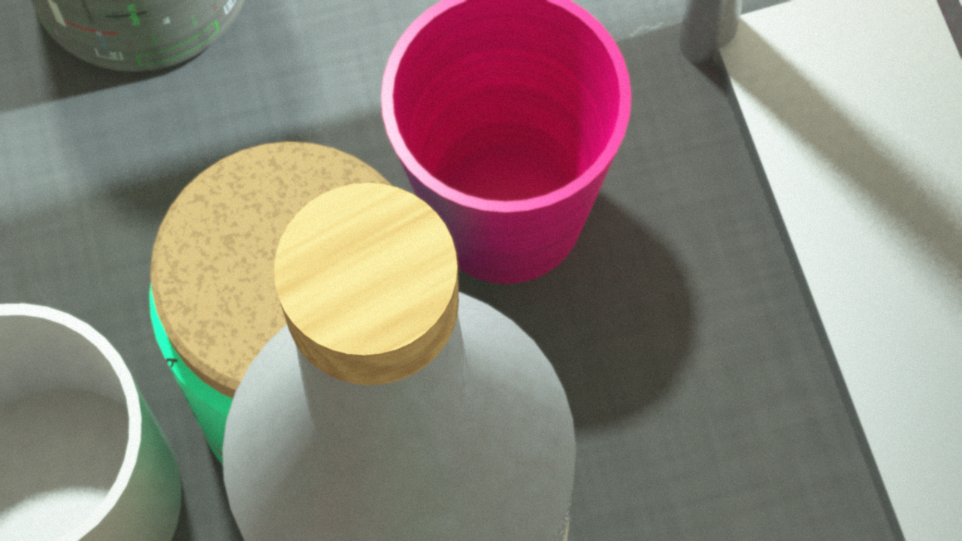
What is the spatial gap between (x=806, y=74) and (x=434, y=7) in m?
0.139

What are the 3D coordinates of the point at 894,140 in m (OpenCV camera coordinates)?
(0.130, -0.041, 0.667)

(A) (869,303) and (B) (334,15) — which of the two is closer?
(A) (869,303)

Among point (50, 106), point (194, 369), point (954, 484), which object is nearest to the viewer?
point (194, 369)

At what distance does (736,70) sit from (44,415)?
0.242 m

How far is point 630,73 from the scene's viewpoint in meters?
0.690

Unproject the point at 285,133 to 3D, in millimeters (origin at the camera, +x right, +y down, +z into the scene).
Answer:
(-63, -44, 684)

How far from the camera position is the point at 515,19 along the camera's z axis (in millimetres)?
613

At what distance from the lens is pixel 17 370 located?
2.066ft

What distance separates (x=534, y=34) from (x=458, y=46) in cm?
2.2

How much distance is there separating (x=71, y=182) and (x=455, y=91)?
0.434ft

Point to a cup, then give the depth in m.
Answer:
[507,126], 0.667 m

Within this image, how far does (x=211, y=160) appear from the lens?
0.682 meters

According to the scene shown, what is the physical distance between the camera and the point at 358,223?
35.1 cm

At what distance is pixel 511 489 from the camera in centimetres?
43.0

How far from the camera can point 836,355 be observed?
64.4cm

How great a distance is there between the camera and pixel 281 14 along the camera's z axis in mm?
699
